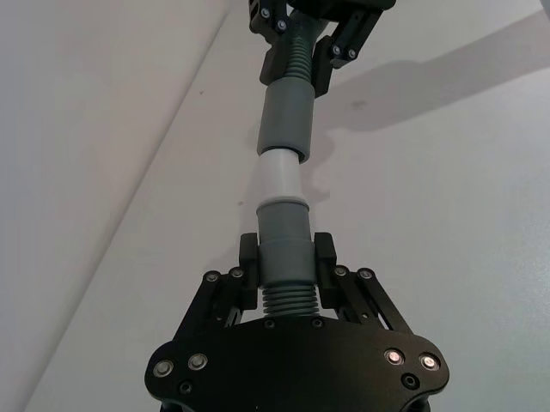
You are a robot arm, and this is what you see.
Estimate depth: point (146, 157).
(A) 48.7 cm
(B) 33.5 cm
=> A
In this picture, how far from the camera is point (480, 364)?
(A) 5.7 cm
(B) 20.7 cm
(C) 10.9 cm
(D) 3.0 cm
=> B
How far from the camera would you say point (23, 278) is?
(A) 70.4 cm
(B) 32.1 cm
(C) 14.6 cm
=> B
What is the direct line distance between point (228, 15) and point (137, 167)?
(A) 94.5 cm
(B) 28.9 cm
(C) 63.6 cm
(D) 42.8 cm
=> D
Say how far point (480, 364) is from point (146, 157).
(A) 26.2 cm
(B) 45.1 cm
=> B
